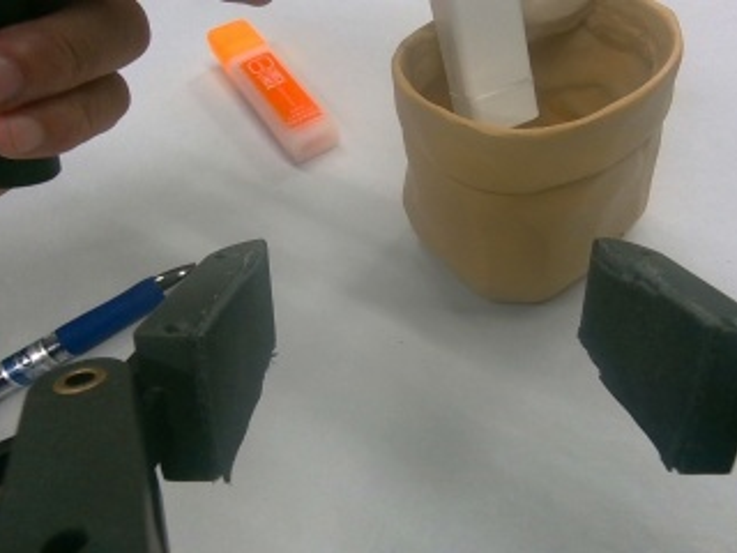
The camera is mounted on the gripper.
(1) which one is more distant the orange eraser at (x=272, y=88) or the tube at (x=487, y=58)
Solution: the orange eraser
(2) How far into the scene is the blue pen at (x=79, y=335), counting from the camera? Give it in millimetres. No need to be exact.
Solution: 186 mm
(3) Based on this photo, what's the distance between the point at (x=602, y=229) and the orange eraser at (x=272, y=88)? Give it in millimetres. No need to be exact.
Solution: 171 mm
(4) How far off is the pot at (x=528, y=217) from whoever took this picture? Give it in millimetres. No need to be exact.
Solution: 133 mm
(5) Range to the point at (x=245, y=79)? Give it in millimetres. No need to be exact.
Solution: 257 mm
